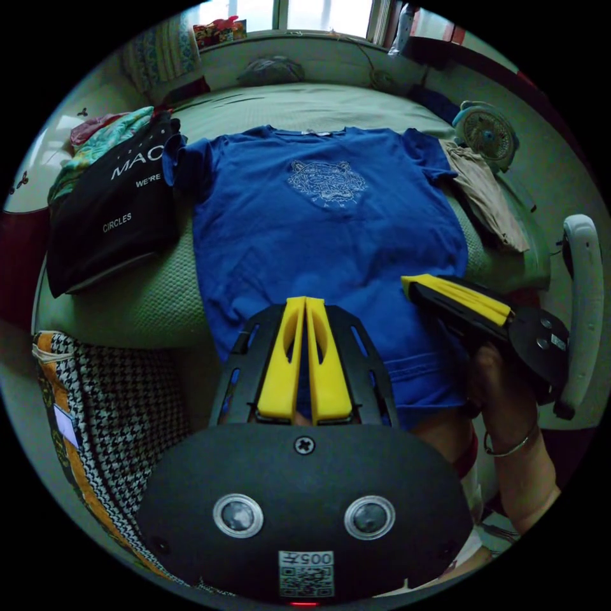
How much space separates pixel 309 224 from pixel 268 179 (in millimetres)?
173

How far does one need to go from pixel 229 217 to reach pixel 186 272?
0.145 m

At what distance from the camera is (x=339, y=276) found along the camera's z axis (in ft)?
1.045

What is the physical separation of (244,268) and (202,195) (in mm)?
235

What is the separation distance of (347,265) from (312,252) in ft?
0.225

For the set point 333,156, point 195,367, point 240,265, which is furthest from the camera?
point 195,367

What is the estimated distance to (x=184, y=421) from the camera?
761mm

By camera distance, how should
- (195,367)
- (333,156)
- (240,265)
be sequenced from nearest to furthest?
(240,265) → (333,156) → (195,367)

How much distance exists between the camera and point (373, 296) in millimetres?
312

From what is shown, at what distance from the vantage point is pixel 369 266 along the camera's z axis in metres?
0.322

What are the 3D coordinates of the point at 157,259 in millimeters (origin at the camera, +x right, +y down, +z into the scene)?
(-342, -117, 309)

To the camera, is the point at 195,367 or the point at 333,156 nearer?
the point at 333,156

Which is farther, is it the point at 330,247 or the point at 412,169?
the point at 412,169

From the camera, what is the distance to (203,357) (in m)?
0.887

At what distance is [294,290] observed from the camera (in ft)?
1.031

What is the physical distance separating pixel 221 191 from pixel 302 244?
9.64 inches

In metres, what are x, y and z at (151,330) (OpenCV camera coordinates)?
(-0.361, 0.044, 0.314)

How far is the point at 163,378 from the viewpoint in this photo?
67.9cm

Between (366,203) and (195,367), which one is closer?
(366,203)

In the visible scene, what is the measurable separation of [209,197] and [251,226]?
0.150 meters

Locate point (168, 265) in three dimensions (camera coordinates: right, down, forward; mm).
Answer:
(-301, -98, 310)

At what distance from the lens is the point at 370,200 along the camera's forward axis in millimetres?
344

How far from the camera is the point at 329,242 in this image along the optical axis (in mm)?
321
